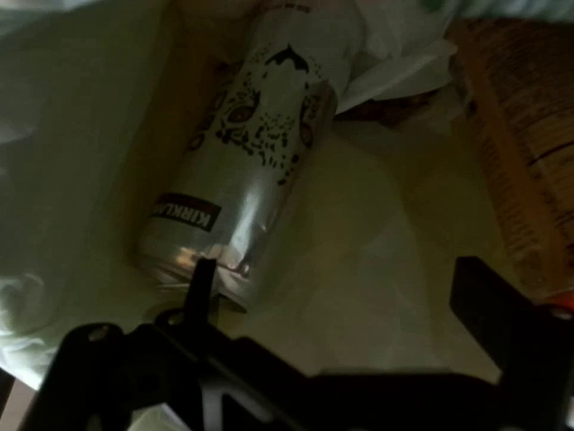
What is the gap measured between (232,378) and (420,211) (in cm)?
19.3

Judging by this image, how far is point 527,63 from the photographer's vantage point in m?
0.196

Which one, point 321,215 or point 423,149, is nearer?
point 321,215

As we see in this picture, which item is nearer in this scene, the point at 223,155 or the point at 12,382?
the point at 223,155

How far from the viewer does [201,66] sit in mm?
256

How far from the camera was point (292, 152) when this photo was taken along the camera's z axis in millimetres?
183

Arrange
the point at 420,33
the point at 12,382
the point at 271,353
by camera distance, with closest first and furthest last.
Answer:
the point at 271,353 → the point at 420,33 → the point at 12,382

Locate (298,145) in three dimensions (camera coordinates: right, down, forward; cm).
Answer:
(0.5, -3.0, 18.5)

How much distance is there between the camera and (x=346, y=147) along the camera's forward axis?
238 millimetres

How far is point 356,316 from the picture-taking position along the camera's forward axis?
0.187 metres

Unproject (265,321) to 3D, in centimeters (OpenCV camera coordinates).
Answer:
(-1.0, 4.6, 19.0)

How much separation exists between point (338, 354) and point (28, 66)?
147 mm

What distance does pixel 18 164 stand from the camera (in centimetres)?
10.3

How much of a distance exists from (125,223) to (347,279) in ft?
0.320

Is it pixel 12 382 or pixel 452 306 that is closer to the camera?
pixel 452 306

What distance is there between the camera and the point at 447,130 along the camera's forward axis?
0.274 m

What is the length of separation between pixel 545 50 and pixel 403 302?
12.3 cm

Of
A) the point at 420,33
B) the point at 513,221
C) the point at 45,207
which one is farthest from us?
the point at 420,33

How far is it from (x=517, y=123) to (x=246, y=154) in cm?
11.5

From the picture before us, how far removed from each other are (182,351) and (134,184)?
93 millimetres

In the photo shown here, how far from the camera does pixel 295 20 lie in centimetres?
19.8

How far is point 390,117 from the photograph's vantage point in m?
0.278

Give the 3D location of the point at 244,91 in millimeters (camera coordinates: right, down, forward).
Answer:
(-18, -52, 184)
